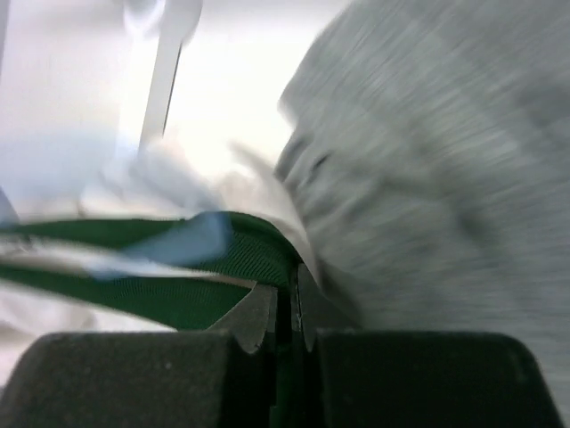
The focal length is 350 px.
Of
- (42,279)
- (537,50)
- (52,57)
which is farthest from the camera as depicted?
(52,57)

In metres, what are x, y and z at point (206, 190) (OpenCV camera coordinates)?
(-0.049, -0.015, 0.206)

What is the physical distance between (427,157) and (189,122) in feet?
0.60

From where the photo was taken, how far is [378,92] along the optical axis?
0.14 metres

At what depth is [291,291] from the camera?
10.9 centimetres

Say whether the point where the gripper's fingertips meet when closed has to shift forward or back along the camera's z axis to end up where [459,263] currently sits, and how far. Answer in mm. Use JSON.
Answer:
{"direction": "back", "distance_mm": 27}

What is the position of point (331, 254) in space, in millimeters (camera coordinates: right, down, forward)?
(19, 17, 155)

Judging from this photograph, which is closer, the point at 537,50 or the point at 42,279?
the point at 537,50

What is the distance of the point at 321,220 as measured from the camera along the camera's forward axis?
0.16 metres

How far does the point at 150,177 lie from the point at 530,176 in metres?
0.21

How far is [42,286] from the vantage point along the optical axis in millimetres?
185

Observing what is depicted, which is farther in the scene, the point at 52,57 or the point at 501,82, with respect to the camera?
the point at 52,57

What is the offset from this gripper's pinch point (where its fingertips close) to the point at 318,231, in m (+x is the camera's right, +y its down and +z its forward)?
(0.015, -0.017, 0.012)

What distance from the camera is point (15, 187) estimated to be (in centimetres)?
43.7

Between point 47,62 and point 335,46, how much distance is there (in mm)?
420

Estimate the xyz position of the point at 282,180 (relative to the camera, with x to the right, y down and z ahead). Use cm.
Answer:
(-0.4, -1.9, 18.9)

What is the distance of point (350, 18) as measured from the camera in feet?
0.48

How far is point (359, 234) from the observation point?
0.14 meters

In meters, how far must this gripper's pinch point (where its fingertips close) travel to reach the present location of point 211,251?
0.03

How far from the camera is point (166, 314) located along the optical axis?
0.516 feet

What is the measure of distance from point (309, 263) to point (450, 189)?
66mm

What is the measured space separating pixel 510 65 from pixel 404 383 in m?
0.12

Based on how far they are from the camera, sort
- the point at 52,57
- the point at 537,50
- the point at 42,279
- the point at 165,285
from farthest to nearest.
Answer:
the point at 52,57 → the point at 42,279 → the point at 165,285 → the point at 537,50

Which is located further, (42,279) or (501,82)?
(42,279)

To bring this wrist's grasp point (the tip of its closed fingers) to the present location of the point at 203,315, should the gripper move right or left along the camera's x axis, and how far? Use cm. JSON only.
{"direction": "left", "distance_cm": 3.5}

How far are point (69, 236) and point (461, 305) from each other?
191mm

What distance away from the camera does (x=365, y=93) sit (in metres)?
0.14
